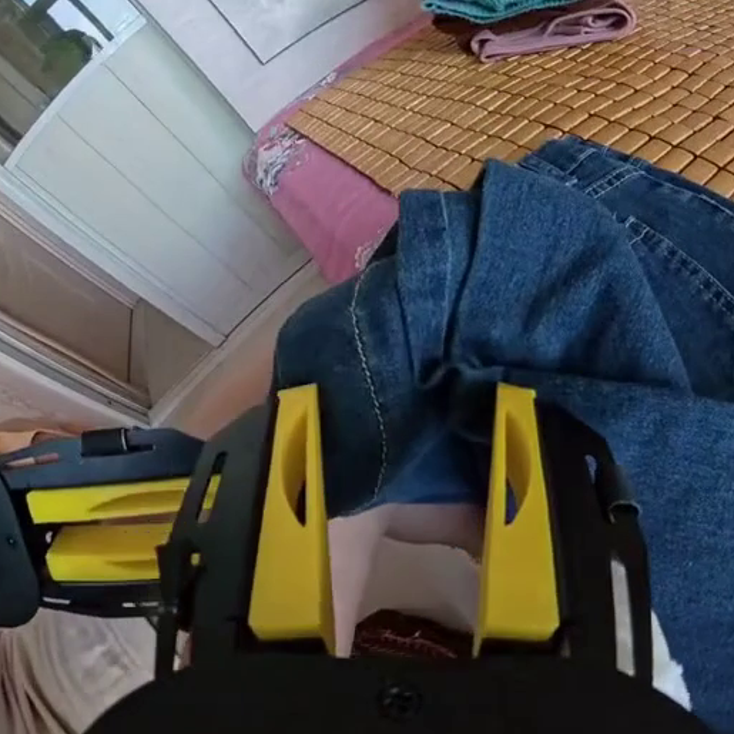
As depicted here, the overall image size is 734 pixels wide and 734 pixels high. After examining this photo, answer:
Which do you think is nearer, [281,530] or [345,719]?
[345,719]

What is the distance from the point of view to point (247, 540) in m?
0.072

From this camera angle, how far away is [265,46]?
24.88 inches

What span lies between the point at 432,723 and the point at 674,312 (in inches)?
8.90

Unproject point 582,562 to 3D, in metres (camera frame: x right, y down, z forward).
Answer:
(0.040, 0.036, 0.062)

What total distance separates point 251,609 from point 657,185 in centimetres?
30.8

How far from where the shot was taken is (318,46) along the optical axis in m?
0.666

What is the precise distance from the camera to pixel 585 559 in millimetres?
62

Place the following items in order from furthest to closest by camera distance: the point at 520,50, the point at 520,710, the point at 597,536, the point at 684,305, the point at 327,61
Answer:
the point at 327,61 → the point at 520,50 → the point at 684,305 → the point at 597,536 → the point at 520,710

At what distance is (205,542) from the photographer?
0.072 metres

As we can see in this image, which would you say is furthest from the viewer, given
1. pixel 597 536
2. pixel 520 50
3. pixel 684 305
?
pixel 520 50

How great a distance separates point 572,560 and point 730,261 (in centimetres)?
22.7

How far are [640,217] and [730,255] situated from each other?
0.062 meters

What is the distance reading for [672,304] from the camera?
0.181 meters

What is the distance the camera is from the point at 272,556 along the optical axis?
0.226 feet

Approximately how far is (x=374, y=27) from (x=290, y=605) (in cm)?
96.5

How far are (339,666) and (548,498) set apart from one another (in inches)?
2.08

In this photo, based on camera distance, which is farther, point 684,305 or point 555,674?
point 684,305

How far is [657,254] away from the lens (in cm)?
19.5

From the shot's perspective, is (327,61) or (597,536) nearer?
(597,536)

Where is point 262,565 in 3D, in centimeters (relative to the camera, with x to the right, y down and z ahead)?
(-2.0, 3.6, 6.8)

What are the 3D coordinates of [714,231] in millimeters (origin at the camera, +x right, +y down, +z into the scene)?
(211, -87, 181)

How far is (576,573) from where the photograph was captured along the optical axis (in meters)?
0.060
